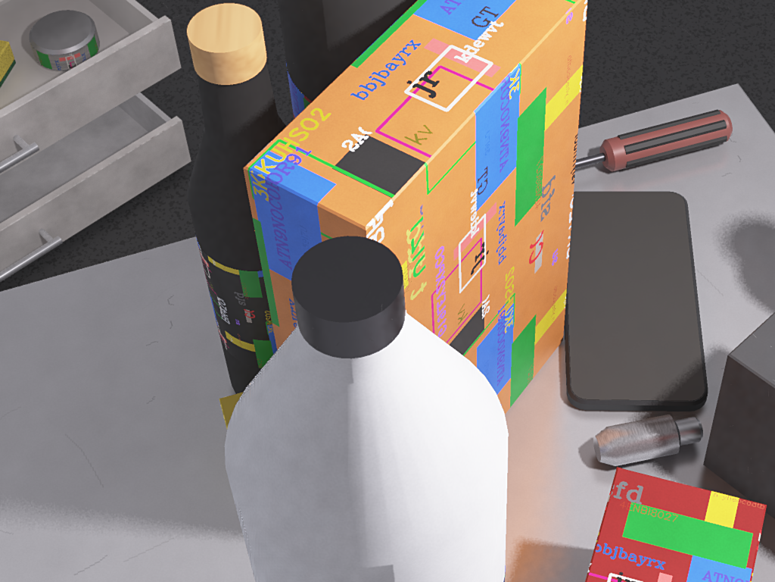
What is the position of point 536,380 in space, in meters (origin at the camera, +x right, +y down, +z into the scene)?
(0.077, 0.046, 0.736)

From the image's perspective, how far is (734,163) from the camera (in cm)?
82.5

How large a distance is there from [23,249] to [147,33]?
0.34 metres

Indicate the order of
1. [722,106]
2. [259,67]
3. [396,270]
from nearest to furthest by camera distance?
[396,270]
[259,67]
[722,106]

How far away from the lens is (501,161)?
0.57 m

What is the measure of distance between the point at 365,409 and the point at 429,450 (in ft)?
0.08

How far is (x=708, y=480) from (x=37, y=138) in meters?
1.20

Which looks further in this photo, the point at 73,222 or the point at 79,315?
the point at 73,222

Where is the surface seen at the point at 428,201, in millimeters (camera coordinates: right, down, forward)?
(15, -33, 531)

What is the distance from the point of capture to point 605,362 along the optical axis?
0.73m

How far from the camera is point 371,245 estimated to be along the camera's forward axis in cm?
38.7

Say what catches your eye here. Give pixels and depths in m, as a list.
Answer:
- plug (645, 439): 0.688 m
- phone (633, 305): 0.753 m

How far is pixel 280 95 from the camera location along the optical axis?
2.07 m

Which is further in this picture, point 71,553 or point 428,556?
point 71,553

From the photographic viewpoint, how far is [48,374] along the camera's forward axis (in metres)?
0.75

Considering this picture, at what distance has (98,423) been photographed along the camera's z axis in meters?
0.73

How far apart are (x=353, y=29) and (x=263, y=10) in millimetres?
1627

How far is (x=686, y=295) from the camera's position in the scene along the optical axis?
29.72 inches
